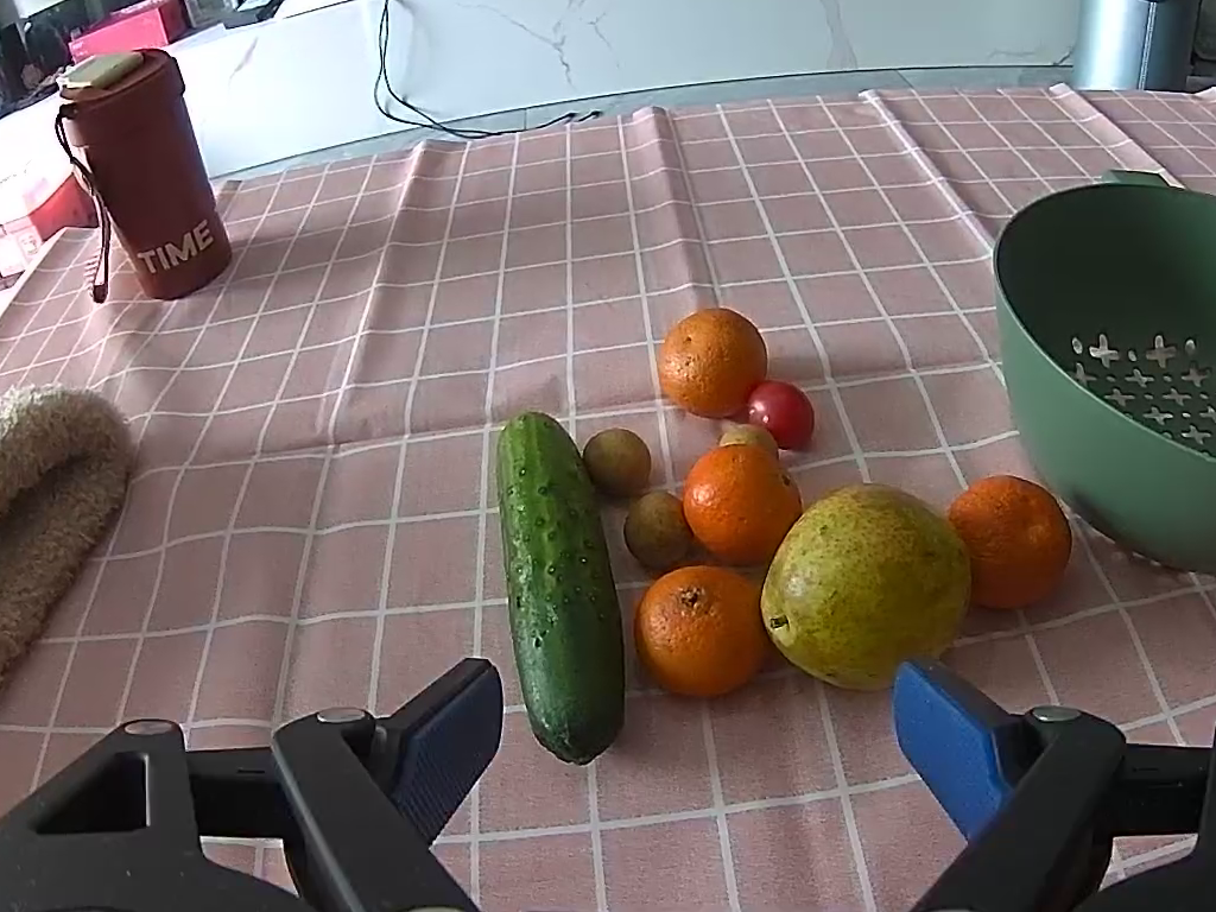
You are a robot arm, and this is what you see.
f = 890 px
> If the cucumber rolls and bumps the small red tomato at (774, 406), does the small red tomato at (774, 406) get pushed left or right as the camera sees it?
right
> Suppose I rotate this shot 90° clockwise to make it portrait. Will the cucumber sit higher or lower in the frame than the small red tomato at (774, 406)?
higher
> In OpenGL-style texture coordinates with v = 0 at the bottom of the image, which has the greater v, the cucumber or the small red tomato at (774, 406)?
the small red tomato
